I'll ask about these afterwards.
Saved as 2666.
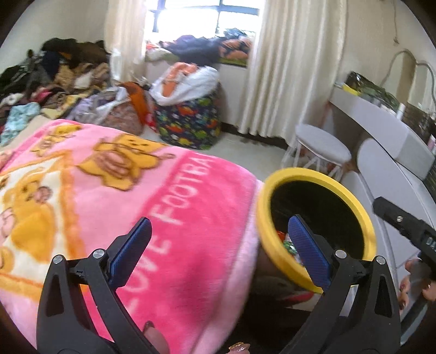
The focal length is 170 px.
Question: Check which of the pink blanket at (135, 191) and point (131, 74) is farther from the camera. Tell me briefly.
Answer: Point (131, 74), by depth.

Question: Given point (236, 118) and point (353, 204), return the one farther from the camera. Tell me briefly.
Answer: Farther: point (236, 118)

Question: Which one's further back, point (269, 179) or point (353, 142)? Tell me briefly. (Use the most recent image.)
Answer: Point (353, 142) is deeper.

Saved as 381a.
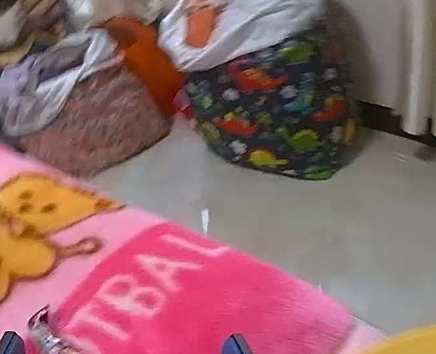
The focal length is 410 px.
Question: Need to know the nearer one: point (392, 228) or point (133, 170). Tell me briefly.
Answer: Point (392, 228) is closest.

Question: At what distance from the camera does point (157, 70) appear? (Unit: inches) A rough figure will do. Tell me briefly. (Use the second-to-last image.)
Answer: I'd estimate 54 inches.

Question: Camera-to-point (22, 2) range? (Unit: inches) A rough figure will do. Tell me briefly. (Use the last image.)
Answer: 57 inches, roughly.

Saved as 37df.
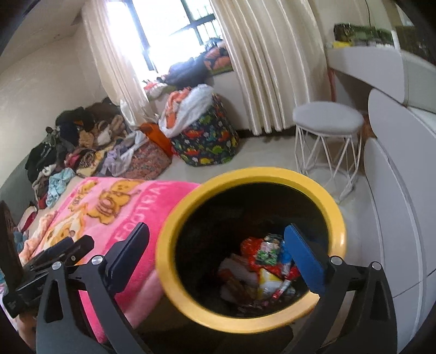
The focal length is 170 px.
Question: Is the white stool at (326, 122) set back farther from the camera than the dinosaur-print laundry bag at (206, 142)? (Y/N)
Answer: N.

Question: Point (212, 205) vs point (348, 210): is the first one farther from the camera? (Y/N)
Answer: N.

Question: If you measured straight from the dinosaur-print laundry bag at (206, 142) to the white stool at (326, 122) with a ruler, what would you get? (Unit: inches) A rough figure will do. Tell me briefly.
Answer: I get 33 inches.

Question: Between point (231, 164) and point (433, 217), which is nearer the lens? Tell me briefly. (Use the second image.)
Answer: Closer: point (433, 217)

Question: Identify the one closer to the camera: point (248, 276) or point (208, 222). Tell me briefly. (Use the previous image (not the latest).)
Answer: point (248, 276)

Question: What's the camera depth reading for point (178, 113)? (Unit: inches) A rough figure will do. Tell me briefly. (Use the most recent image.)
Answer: It's roughly 43 inches from the lens.

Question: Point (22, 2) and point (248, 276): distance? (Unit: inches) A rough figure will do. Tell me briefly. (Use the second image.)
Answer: 65 inches or so.

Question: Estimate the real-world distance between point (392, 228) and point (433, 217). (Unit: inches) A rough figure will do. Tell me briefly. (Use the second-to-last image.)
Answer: I'd say 6 inches.

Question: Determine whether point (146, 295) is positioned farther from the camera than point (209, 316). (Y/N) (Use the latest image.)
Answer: Y.

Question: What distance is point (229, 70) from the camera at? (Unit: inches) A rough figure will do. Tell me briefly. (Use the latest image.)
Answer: It's 45 inches away.

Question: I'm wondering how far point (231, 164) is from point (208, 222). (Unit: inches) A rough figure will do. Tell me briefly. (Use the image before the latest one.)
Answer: My estimate is 11 inches.

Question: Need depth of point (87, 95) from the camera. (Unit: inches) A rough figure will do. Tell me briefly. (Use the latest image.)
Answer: I'd say 71 inches.

